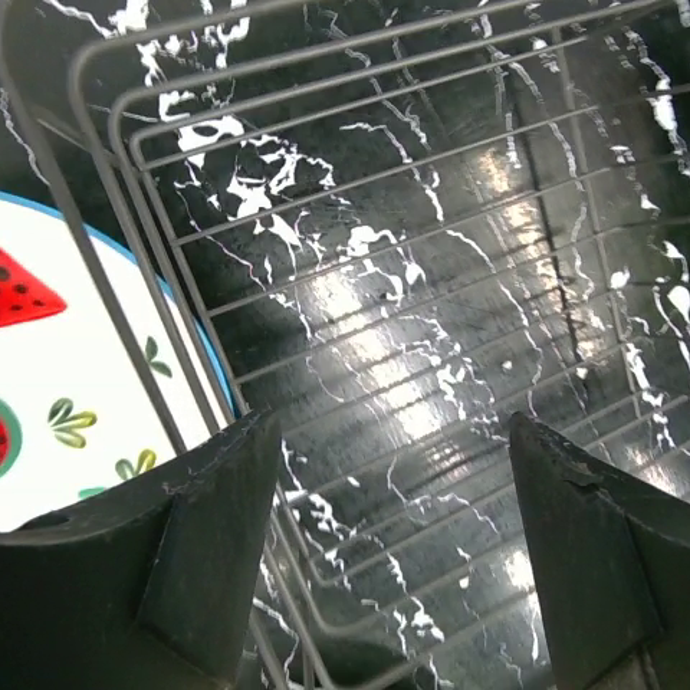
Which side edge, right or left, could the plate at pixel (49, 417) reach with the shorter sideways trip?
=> left
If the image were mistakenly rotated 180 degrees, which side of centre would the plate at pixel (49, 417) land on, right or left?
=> right
